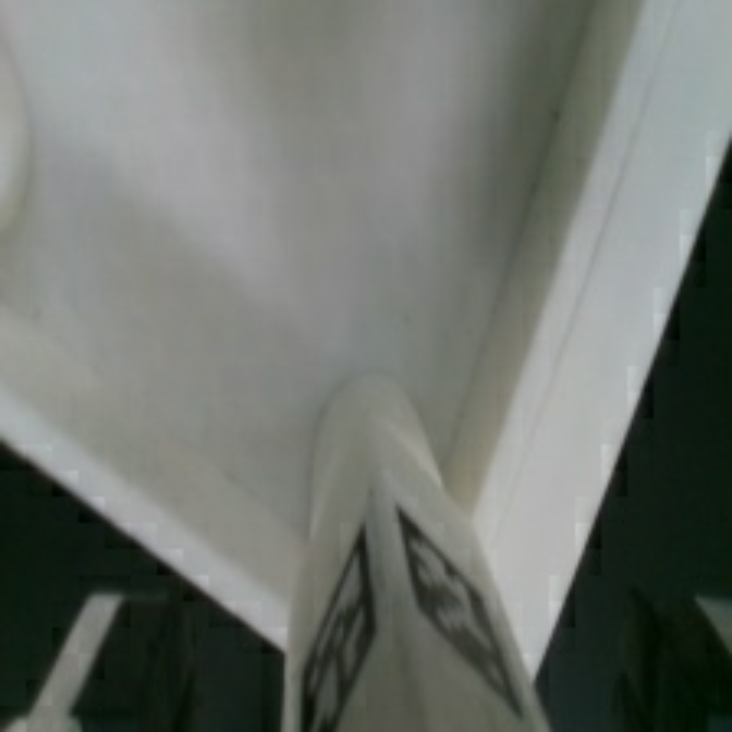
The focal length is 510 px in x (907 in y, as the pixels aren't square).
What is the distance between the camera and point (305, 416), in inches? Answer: 5.7 inches.
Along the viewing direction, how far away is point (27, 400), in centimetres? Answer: 11.6 centimetres.
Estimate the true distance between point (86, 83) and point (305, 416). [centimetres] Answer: 7.3 centimetres.
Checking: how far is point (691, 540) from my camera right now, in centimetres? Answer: 16.2 centimetres.
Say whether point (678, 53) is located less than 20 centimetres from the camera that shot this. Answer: Yes.
